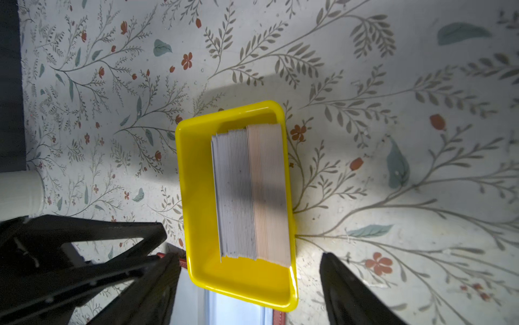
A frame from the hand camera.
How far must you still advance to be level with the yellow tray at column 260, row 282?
26 mm
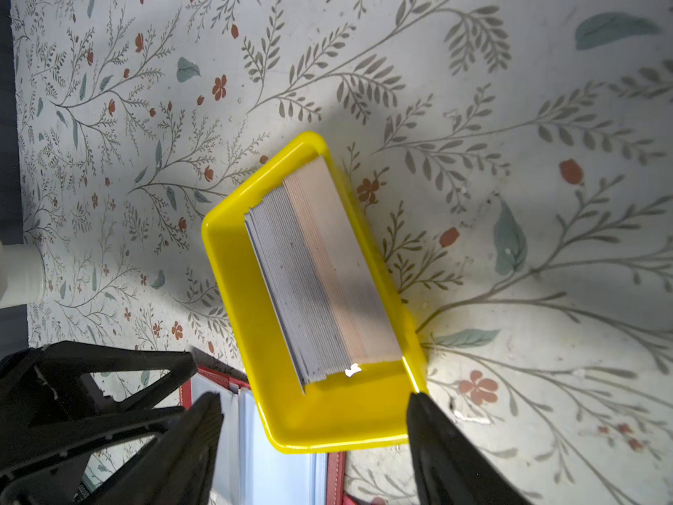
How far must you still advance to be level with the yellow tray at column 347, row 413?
33 mm
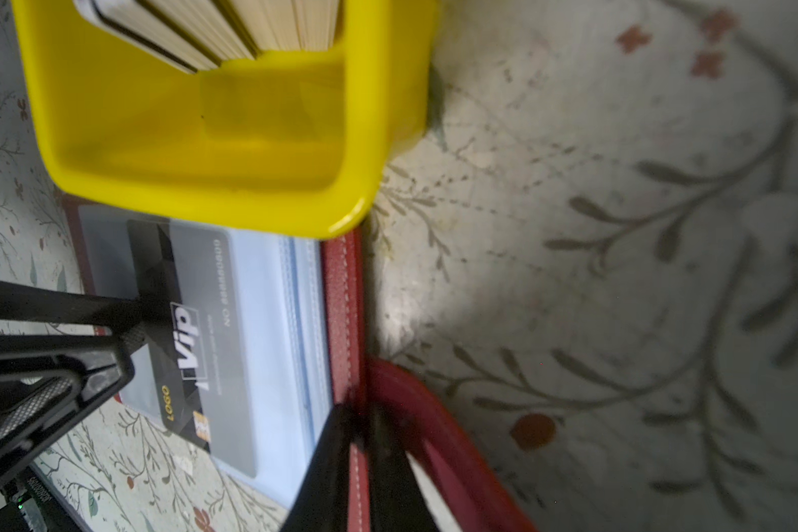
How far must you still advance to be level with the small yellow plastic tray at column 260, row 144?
37 mm
